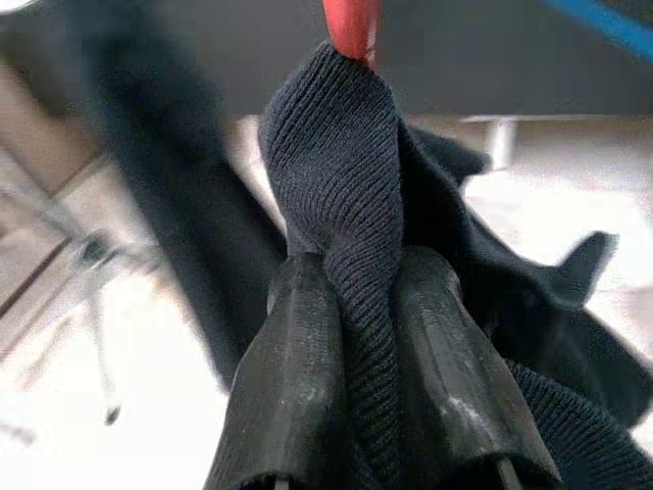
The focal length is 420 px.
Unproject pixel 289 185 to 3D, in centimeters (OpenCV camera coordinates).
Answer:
(-0.9, -1.1, 7.9)

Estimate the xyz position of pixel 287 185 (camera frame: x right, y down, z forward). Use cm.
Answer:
(-0.9, -1.1, 8.0)

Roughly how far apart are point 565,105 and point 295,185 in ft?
3.12

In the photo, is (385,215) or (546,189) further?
(546,189)

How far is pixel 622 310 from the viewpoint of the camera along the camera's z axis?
78.9cm

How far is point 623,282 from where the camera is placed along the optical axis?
0.82 meters

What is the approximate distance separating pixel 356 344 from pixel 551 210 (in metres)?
1.03

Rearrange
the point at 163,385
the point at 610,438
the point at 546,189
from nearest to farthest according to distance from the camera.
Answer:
the point at 610,438 < the point at 163,385 < the point at 546,189

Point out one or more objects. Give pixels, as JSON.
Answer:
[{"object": "red hanger", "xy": [352, 26]}]

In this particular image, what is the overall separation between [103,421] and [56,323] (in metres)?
0.33

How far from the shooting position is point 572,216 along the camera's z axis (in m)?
0.94

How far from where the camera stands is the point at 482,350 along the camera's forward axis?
60 millimetres

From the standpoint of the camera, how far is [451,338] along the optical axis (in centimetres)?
6.0

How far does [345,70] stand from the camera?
7.5 centimetres

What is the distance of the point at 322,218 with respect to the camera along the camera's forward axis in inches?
2.99

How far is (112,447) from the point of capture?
779 millimetres

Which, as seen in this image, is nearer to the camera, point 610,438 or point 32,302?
point 610,438
